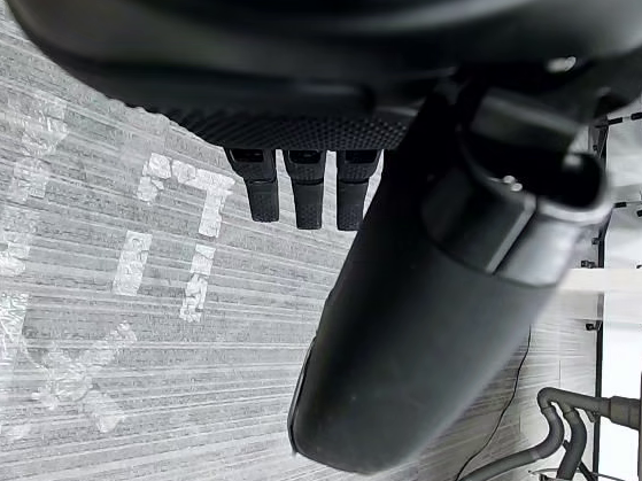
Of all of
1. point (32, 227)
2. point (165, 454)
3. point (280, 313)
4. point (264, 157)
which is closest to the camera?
point (264, 157)

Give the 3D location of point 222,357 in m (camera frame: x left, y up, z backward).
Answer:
(0.198, -0.237, -0.695)

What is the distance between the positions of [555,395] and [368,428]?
1278 mm

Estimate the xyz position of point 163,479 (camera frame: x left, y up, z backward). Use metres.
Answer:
(0.279, -0.425, -0.609)

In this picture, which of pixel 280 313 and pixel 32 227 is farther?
pixel 280 313

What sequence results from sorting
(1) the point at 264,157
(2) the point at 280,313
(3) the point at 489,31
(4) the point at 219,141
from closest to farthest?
1. (3) the point at 489,31
2. (4) the point at 219,141
3. (1) the point at 264,157
4. (2) the point at 280,313

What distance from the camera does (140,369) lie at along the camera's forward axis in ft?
1.97

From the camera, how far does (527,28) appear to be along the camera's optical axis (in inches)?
1.60

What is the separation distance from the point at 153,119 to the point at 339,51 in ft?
2.21

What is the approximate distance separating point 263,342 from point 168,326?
0.21 meters

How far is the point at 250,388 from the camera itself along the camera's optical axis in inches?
28.74

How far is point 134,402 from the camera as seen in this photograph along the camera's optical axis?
59.1cm

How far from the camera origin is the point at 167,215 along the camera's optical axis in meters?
0.64

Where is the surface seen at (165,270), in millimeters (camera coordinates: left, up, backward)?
(280, -55, -633)

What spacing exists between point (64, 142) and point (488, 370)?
66.0cm

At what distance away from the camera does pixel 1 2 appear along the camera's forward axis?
0.48m

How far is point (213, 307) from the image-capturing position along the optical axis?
687 millimetres

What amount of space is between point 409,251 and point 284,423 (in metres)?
0.85

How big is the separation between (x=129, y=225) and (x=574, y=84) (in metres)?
0.66

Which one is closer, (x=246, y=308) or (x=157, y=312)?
(x=157, y=312)

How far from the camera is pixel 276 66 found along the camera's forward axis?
1.86 inches

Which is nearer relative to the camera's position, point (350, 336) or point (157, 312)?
point (350, 336)

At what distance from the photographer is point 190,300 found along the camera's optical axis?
25.97 inches
